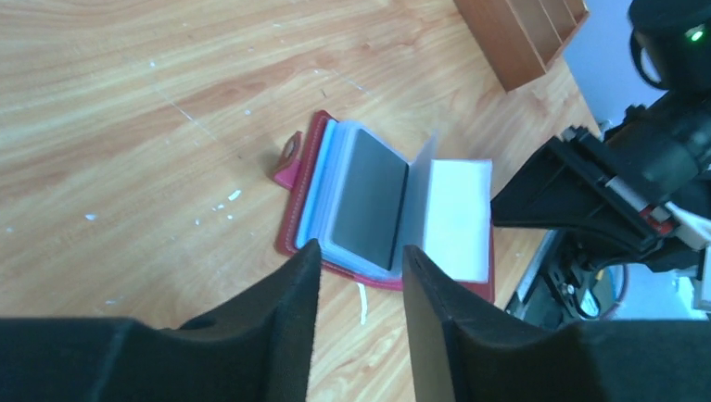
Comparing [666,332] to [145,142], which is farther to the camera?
[145,142]

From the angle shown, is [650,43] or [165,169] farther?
[650,43]

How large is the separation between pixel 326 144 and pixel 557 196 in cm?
17.9

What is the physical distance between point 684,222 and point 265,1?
0.322 m

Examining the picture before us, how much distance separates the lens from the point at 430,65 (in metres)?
0.382

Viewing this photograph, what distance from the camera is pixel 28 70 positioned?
0.184 meters

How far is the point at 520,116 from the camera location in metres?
0.469

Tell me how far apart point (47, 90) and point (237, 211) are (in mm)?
104

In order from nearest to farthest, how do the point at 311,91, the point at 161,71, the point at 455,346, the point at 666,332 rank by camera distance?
the point at 666,332
the point at 455,346
the point at 161,71
the point at 311,91

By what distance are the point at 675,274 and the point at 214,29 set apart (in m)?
0.826

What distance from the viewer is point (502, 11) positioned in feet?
1.363

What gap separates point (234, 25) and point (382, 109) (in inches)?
4.95

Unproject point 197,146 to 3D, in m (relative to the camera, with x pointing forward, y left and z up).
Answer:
(0.224, 0.087, 0.030)

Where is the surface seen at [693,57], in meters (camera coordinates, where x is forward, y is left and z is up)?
(0.231, -0.201, 0.085)

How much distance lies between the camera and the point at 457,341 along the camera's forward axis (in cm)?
6.7

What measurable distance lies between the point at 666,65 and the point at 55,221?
1.133ft

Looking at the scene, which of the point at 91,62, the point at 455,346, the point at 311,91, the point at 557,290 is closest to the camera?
the point at 455,346

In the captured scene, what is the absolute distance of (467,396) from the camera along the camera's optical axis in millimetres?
61

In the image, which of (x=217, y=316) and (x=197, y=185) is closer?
(x=217, y=316)

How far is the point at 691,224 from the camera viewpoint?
25.8 centimetres

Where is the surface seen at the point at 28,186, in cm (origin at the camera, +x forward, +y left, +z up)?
(17.4, 14.1, 0.6)

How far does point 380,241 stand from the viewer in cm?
26.6

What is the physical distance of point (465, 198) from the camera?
0.803ft
